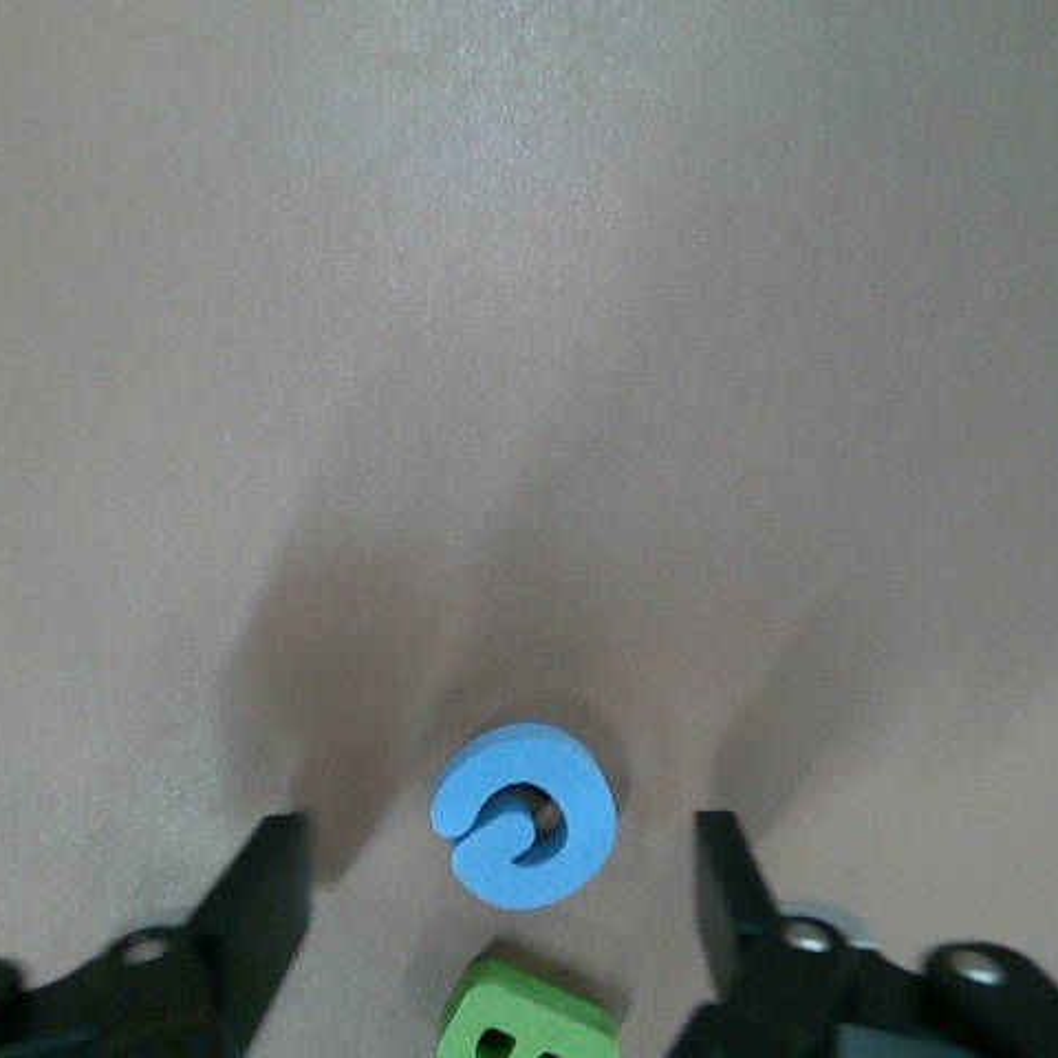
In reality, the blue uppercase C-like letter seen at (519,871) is 0.030 m wide.
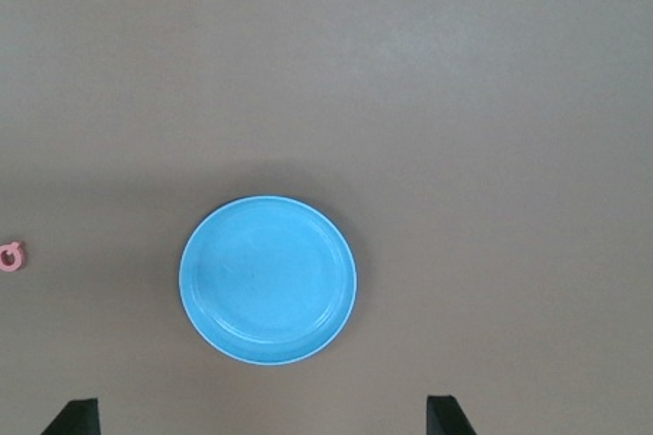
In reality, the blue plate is 0.197 m wide.
